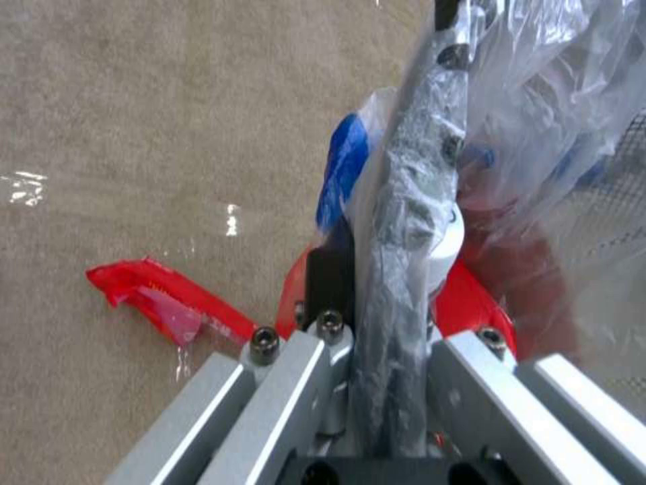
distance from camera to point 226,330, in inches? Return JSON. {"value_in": 16.4}
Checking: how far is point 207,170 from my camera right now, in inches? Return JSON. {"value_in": 19.7}
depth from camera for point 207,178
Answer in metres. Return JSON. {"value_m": 0.497}
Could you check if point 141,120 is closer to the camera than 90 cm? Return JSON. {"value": true}
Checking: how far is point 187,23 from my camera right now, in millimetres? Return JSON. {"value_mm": 575}
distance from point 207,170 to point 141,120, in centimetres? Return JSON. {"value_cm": 10.7}
